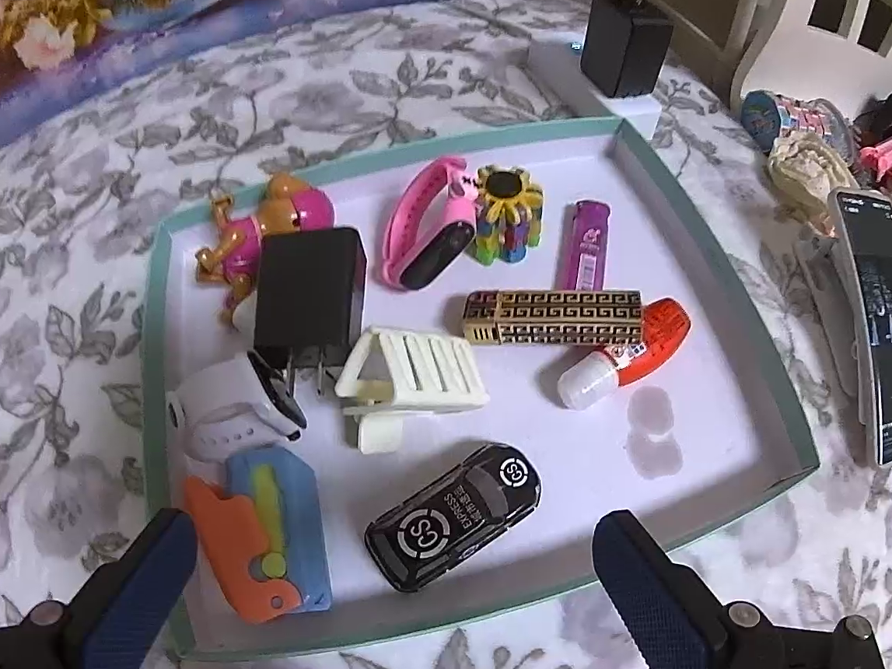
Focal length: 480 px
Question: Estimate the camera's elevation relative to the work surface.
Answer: It's 20.4 cm up.

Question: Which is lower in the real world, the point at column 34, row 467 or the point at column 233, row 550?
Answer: The point at column 34, row 467 is lower.

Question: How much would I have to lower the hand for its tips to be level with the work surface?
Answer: The tips are 7.2 cm up.

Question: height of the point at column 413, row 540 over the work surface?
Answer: Its height is 2.9 cm.

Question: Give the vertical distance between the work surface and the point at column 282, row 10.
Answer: Its height is 2.0 cm.

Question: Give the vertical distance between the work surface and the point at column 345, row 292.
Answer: It's 5.5 cm up.

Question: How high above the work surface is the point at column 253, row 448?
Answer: Its height is 2.0 cm.

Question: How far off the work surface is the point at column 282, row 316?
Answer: Its height is 5.6 cm.

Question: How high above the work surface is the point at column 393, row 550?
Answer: Its height is 2.9 cm.

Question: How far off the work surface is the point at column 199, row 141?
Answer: It's 0.0 cm up.

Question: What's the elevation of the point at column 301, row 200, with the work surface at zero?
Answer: Its height is 3.7 cm.

